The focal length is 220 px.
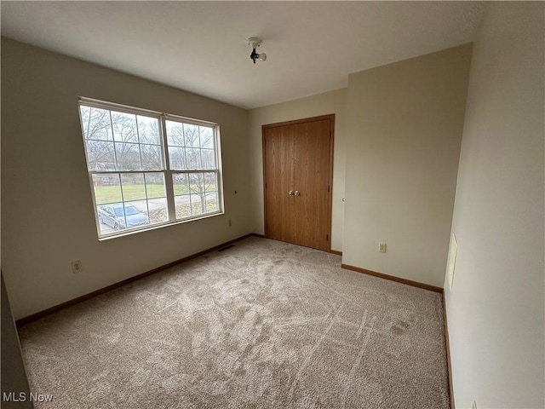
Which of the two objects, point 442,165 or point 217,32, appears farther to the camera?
point 442,165

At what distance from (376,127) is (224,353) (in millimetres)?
2574

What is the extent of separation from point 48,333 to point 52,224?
3.02ft

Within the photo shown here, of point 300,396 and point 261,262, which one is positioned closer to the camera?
point 300,396

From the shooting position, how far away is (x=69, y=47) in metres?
1.90

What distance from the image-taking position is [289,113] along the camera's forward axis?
11.6ft

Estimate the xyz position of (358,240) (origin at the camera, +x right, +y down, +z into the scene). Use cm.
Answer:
(107, 45, 277)

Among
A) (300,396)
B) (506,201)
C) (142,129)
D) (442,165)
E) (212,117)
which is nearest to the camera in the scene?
(506,201)

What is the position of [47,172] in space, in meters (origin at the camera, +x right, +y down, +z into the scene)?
(-2.02, -0.29, 2.00)

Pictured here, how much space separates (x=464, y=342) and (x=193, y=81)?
329 centimetres

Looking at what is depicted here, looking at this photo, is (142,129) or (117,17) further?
(142,129)

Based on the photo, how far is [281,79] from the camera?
8.77 ft

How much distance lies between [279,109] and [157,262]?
9.51 feet

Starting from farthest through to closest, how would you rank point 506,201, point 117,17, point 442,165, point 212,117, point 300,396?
point 212,117
point 442,165
point 117,17
point 300,396
point 506,201

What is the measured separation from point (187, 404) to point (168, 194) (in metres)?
2.31

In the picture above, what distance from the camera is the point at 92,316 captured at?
6.65 feet

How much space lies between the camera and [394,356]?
1.55m

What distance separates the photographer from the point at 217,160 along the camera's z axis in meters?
3.65

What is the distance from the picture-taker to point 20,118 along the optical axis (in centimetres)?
183

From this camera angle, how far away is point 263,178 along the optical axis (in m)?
4.02

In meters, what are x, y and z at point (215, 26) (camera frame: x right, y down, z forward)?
(-0.42, -1.32, 1.66)

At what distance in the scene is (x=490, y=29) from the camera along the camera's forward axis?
124 centimetres

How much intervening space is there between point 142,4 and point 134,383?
94.2 inches
